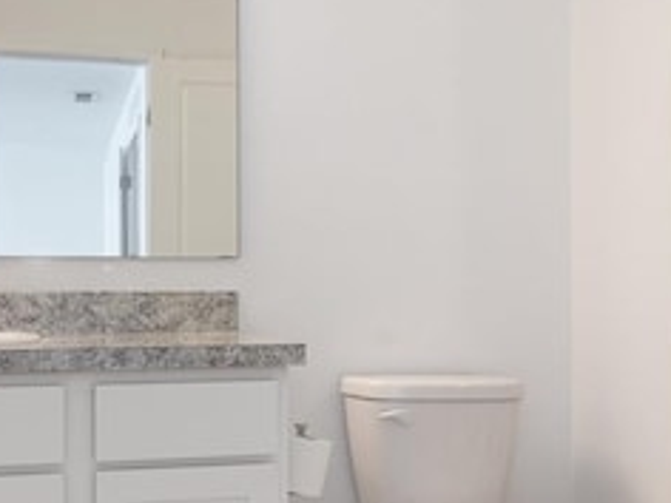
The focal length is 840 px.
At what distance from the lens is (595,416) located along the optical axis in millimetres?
2179

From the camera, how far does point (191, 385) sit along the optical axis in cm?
140

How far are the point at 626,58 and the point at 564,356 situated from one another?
0.75 meters

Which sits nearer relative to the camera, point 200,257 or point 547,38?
point 200,257

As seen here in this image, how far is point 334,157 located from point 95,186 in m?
0.59

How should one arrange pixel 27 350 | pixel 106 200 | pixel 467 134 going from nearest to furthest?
pixel 27 350
pixel 106 200
pixel 467 134

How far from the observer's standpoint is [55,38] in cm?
190

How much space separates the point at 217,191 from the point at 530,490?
1.11 m

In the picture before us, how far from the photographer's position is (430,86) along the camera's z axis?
7.21 ft

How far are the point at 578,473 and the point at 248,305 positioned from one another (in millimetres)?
963

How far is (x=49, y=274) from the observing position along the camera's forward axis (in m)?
1.86

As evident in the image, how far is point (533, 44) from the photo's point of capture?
2300mm

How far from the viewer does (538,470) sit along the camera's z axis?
7.29ft

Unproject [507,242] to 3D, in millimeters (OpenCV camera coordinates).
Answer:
(429, -15, 2246)

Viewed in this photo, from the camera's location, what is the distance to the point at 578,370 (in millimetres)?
2249

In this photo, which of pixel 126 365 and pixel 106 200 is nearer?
pixel 126 365

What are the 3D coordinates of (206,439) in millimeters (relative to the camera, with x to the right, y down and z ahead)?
(-223, 321, 1400)

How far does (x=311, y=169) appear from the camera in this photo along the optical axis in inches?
82.0

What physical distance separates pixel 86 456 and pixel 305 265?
2.79 ft

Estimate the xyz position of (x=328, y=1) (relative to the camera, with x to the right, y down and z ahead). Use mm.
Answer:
(-29, -605, 2124)

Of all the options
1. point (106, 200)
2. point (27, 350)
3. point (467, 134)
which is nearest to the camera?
point (27, 350)

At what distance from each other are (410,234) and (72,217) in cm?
83
